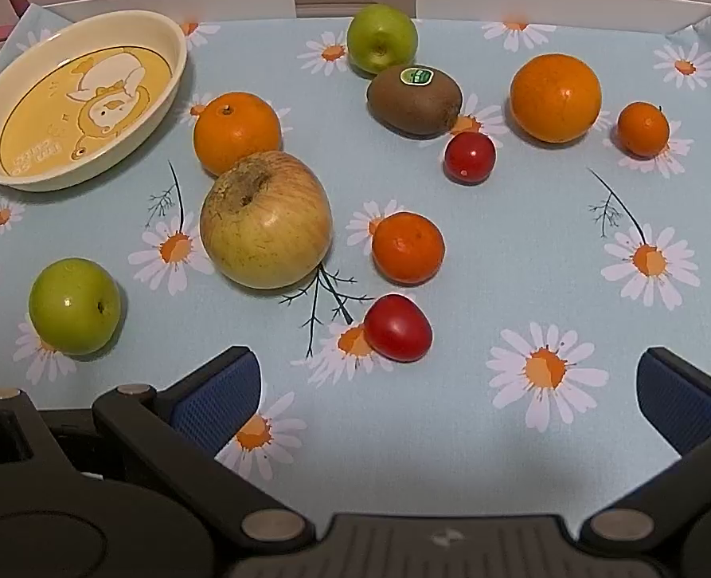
[request] Between the spot at x=613, y=152 and the spot at x=228, y=410, what's closest to the camera?
[reply] spot at x=228, y=410
[request] Tell me how far into the scene the spot at x=373, y=1 sits, measured from the camera. (in cm)
[reply] 136.8
[request] What is the true 3D distance from the spot at x=525, y=502 to the spot at x=410, y=434 in cm?
[reply] 6.5
[request] Find the real distance, not the image one, between the spot at x=228, y=410 and the spot at x=613, y=152. (in cm)
[reply] 33.6
[request] Would you say the spot at x=247, y=41 is behind the spot at x=410, y=434, depth-wise, from the camera's view? (yes/no)
[reply] Yes
[request] How far back from the lens is the spot at x=525, y=502 in cm?
[reply] 26.2
